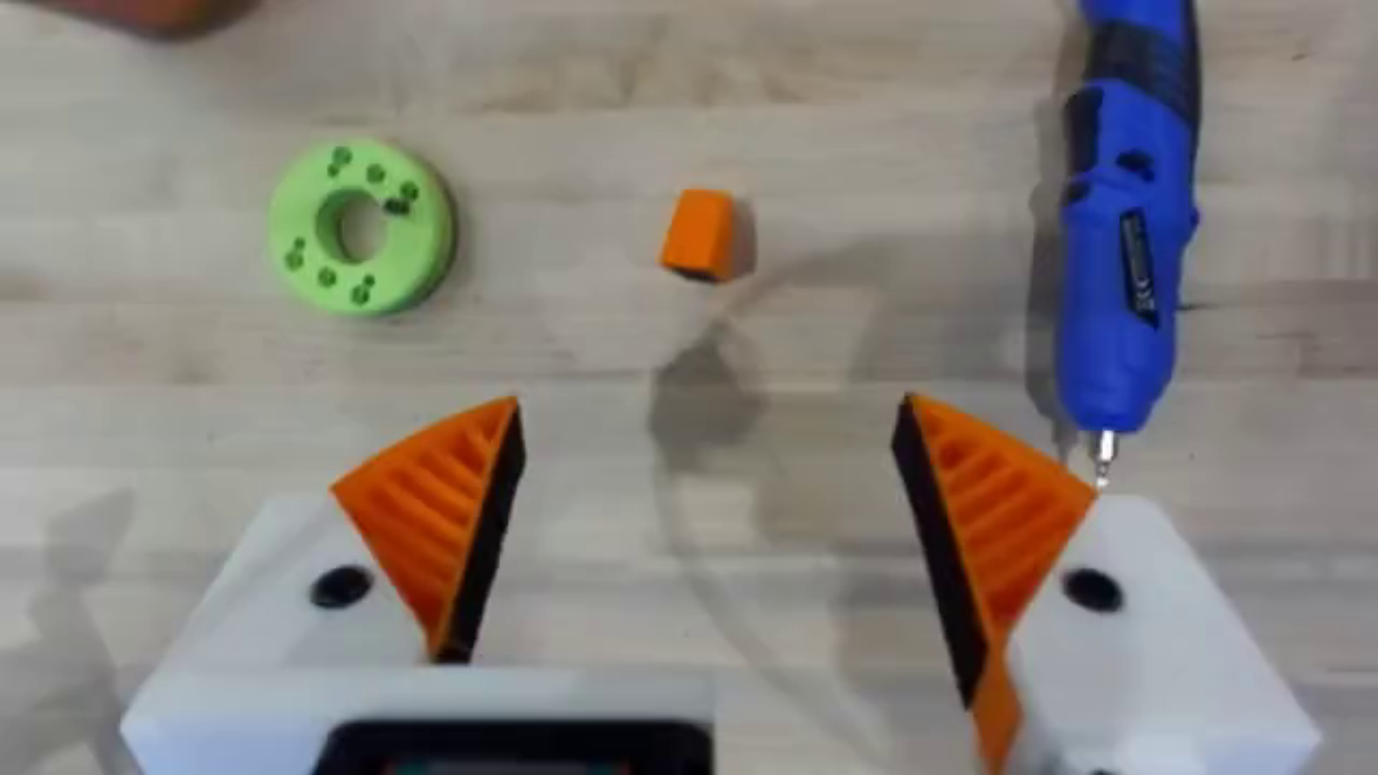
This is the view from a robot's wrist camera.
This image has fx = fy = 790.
Operator: Width across the lime green holder at x=341, y=173, please. Answer in centimeters.
Robot: 9.0
Operator: Roughly how far is the lime green holder at x=341, y=173 from the blue electric screwdriver at x=1131, y=216 in the actual scene? Answer in centimeters.
Robot: 36.1
Operator: How far is the lime green holder at x=341, y=173 from me, looking through this camera? Answer in centimeters.
Robot: 38.4
